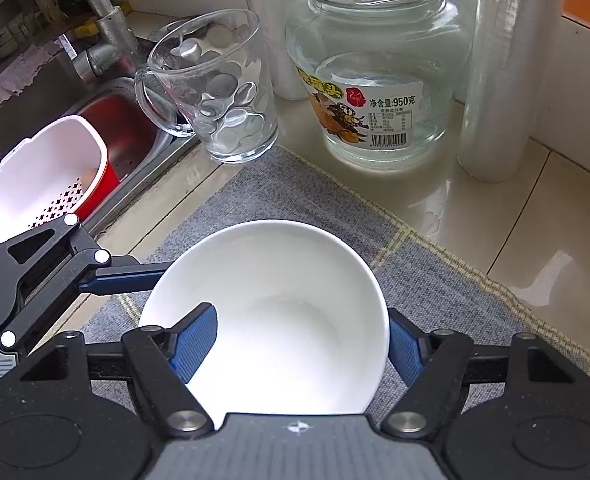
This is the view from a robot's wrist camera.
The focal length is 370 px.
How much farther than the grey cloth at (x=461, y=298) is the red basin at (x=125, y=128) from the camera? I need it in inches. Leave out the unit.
6.7

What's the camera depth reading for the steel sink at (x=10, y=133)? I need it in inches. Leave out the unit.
23.4

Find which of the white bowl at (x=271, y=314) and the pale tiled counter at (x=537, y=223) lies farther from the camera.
pale tiled counter

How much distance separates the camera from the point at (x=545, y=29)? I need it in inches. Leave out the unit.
5.1

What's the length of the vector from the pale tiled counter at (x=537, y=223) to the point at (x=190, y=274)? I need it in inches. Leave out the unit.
8.2

